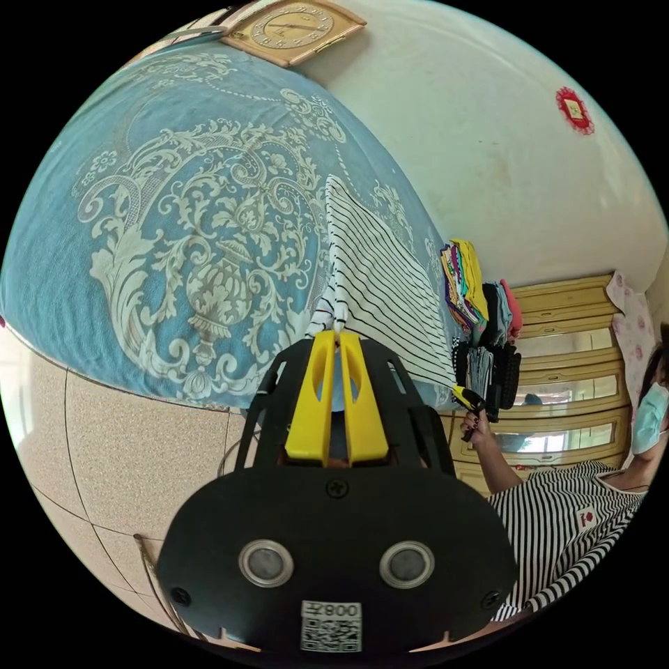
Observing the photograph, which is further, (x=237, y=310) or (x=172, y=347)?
(x=237, y=310)

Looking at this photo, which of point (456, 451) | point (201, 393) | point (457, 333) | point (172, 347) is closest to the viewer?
point (172, 347)

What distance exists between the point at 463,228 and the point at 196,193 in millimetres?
1789

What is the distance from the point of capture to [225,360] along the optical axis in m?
0.231

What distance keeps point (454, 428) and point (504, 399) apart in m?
0.891

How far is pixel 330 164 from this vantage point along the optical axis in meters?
0.440

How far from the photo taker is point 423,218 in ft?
3.474

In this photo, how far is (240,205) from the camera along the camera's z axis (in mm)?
257

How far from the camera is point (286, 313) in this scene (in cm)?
31.2

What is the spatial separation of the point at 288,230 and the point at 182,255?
0.655ft

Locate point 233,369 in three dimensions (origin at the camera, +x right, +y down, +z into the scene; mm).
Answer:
(-137, 39, 237)

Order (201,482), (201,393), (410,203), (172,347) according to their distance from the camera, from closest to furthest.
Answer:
1. (172,347)
2. (201,393)
3. (201,482)
4. (410,203)

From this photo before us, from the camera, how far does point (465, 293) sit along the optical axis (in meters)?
1.059

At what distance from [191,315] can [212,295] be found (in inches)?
1.56

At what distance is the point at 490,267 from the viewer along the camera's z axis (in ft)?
5.193

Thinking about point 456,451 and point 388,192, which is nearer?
point 388,192

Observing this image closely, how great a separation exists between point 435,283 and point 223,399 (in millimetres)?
1132

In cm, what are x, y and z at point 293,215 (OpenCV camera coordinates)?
(-8.8, -25.0, 33.9)

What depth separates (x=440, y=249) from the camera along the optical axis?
128.0cm

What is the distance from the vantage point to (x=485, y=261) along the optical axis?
152.7 cm

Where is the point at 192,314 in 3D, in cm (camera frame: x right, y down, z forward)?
(-17.9, -3.2, 20.3)

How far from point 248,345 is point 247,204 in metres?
0.242

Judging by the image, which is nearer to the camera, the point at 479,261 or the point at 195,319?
the point at 195,319
